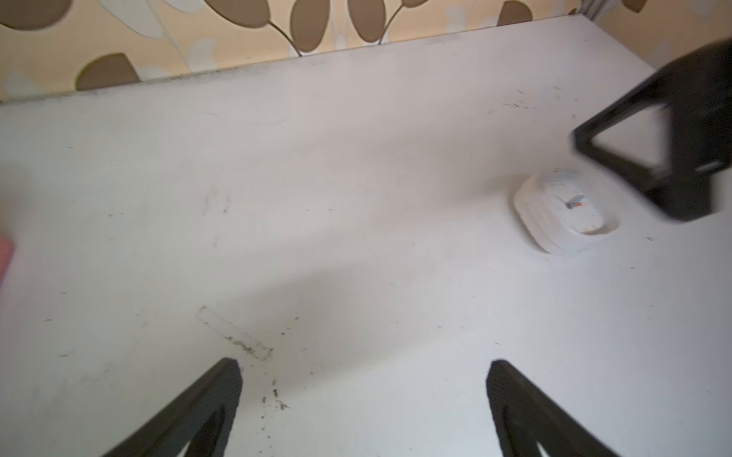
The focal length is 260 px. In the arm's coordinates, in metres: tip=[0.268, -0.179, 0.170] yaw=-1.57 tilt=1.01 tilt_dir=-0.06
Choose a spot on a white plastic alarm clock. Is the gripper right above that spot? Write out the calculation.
White plastic alarm clock: pixel (565, 214)
Where the gripper would land: (350, 382)
Offset right in the picture ≈ 0.229 m
Offset up in the picture ≈ 0.146 m
Picture right, in the arm's axes = (cos(yaw), sin(yaw)) = (cos(-1.57), sin(-1.57)) = (0.001, -1.000)
Picture up, in the arm's axes = (-sin(yaw), cos(yaw)) = (1.000, 0.001)
Move = offset right × picture right + offset up × picture up = 0.229 × (0.001, -1.000) + 0.146 × (1.000, 0.001) = (0.146, -0.229) m
Goal = tip + move = (0.268, -0.179) + (0.146, -0.229) = (0.414, -0.408) m
Distance to move = √(0.146² + (-0.229)²) = 0.272 m
Lined up (within 0.02 m)? 0.272 ≥ 0.02, so no
